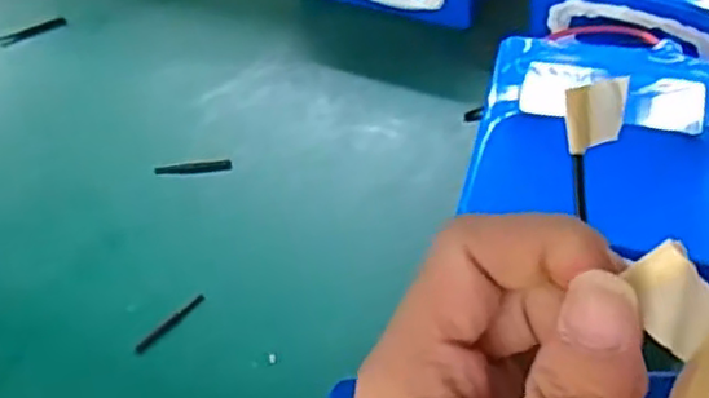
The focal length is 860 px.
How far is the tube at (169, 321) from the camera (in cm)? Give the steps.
Edge pixels: (134, 353), (204, 295)
True span ≈ 5.4 cm
Apparent span = sqrt((204 - 134)^2 + (353 - 295)^2) = 91 px
Depth = focal length * true span / apparent span = 860 * 5.4 / 91 = 51.0 cm
